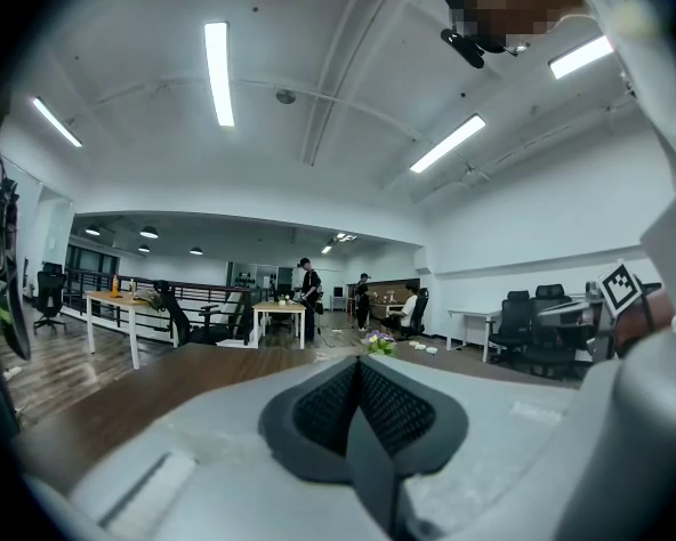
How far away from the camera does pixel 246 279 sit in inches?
189.41

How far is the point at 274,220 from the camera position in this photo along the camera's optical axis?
2.664 m

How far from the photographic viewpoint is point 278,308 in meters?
2.521

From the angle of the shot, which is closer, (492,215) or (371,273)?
(492,215)

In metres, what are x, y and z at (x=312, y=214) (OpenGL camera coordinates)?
(-0.447, 0.969, -2.854)

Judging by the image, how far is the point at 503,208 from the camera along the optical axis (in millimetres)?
1942

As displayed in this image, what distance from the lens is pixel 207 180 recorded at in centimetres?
232.2

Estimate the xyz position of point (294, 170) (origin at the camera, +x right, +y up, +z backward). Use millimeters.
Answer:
(-805, 1783, -2781)

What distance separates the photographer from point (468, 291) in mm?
2682

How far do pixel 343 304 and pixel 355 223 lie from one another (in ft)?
10.239

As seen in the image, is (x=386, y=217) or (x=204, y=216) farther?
(x=386, y=217)

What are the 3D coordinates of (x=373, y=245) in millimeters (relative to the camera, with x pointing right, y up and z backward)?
(1226, 841, -5739)

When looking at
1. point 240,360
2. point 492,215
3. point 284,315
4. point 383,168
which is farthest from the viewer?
point 284,315

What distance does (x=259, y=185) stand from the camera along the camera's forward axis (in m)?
2.601

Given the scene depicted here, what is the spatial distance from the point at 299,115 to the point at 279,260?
386.8cm

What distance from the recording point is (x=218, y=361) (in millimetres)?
540

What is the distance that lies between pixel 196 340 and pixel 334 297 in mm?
4197

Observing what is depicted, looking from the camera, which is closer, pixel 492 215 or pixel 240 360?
pixel 240 360

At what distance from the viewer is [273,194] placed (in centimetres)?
266.8

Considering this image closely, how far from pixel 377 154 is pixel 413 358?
305.3 cm

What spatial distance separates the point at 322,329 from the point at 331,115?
4.343 metres

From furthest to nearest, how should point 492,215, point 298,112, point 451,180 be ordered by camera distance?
1. point 451,180
2. point 492,215
3. point 298,112

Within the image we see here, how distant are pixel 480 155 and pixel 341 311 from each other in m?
5.377
